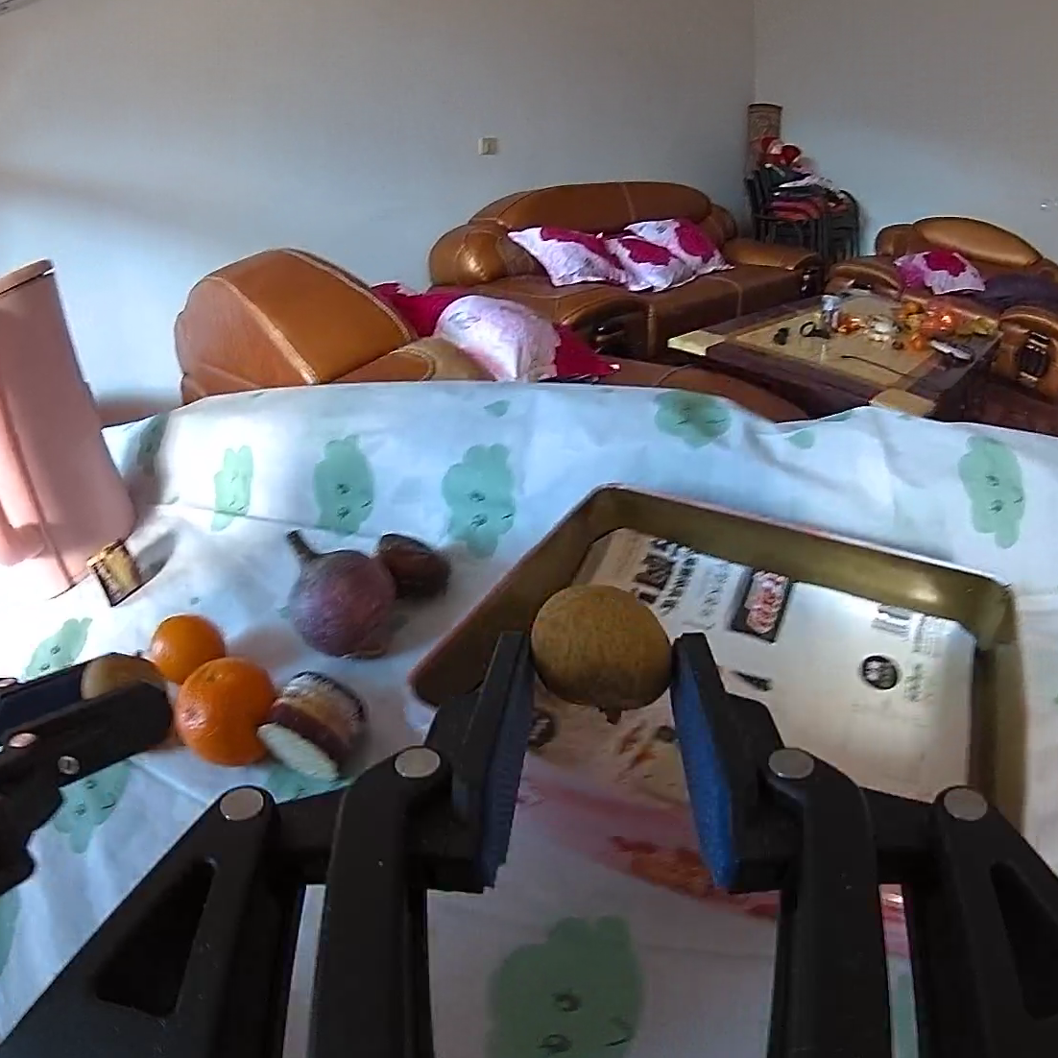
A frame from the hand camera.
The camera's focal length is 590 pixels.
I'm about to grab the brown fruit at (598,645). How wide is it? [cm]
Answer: 3 cm.
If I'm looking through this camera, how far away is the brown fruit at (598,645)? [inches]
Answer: 4 in.
